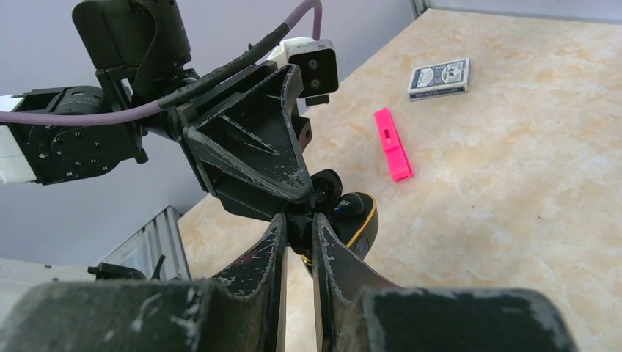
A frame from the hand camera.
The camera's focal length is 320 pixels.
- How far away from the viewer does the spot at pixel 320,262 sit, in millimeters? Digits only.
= 92
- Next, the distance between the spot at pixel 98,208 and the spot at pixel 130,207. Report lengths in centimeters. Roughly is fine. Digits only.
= 6
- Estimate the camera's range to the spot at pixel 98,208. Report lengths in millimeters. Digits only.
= 626
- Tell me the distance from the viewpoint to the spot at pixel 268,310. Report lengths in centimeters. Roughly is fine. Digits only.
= 6
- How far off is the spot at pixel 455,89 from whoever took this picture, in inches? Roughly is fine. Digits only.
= 19
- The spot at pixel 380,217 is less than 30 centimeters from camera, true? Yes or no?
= No.
